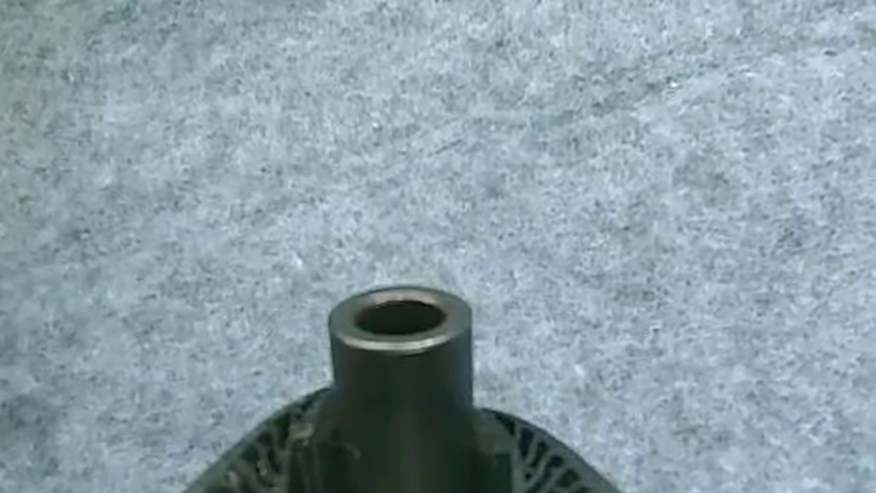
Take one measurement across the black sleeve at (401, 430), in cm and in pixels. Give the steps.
Actual size: about 2.1 cm
Endpoints: (316, 430), (477, 430)
Size in the image = 477 - 316 = 161 px
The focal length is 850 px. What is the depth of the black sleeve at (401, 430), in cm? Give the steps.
Depth = focal length * actual size / size in the image = 850 * 2.1 / 161 = 11.1 cm
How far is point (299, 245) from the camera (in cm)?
18.1
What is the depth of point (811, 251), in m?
0.167
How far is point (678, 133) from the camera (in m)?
0.178
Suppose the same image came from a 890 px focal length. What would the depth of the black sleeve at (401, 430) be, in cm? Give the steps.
Depth = focal length * actual size / size in the image = 890 * 2.1 / 161 = 11.6 cm
